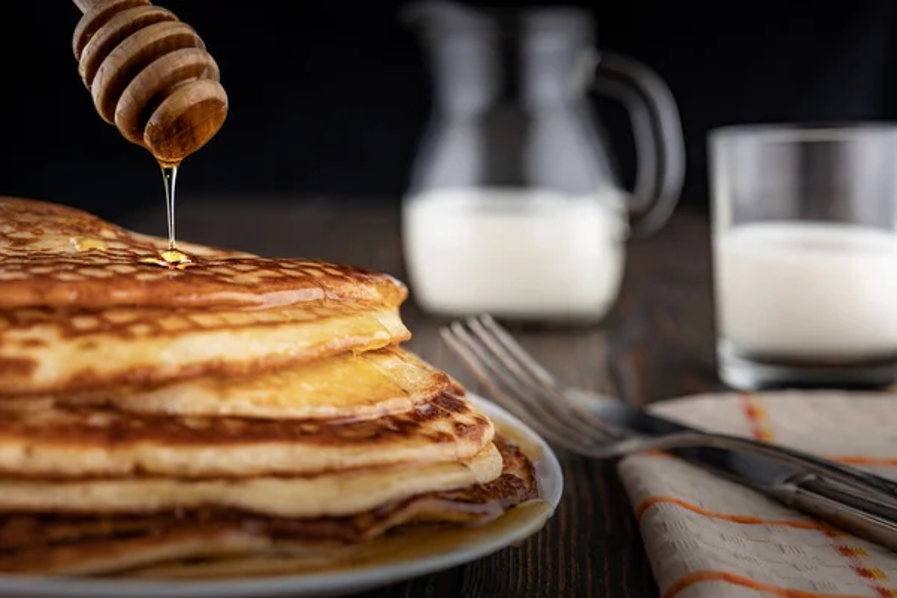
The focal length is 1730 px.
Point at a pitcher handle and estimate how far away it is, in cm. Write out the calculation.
Position in the image: (648, 138)
Endpoints: (630, 59), (664, 223)
Apparent span = √((664 - 630)² + (223 - 59)²) = 167 px
Physical span ≈ 7.6 cm
Distance = focal length × physical span / apparent span = 1730 × 7.6 / 167 = 78.7 cm
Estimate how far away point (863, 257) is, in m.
0.619
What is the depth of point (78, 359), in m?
0.382
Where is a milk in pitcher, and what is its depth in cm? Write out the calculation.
Position in the image: (516, 251)
Endpoints: (405, 248), (621, 257)
Apparent span = √((621 - 405)² + (257 - 248)²) = 216 px
Physical span ≈ 9.3 cm
Distance = focal length × physical span / apparent span = 1730 × 9.3 / 216 = 74.5 cm
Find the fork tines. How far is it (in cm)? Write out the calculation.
Position in the image: (523, 384)
Endpoints: (452, 323), (600, 444)
Apparent span = √((600 - 452)² + (444 - 323)²) = 191 px
Physical span ≈ 6.1 cm
Distance = focal length × physical span / apparent span = 1730 × 6.1 / 191 = 55.3 cm
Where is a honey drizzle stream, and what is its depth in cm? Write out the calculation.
Position in the image: (169, 210)
Endpoints: (169, 162), (171, 266)
Apparent span = √((171 - 169)² + (266 - 162)²) = 104 px
Physical span ≈ 2.7 cm
Distance = focal length × physical span / apparent span = 1730 × 2.7 / 104 = 44.9 cm
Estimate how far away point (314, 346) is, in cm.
40.6
